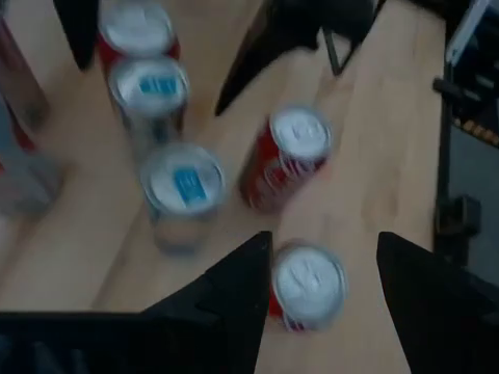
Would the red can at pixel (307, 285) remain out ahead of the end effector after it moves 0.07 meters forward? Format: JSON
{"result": true}

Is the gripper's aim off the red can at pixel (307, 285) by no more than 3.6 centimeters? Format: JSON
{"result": false}

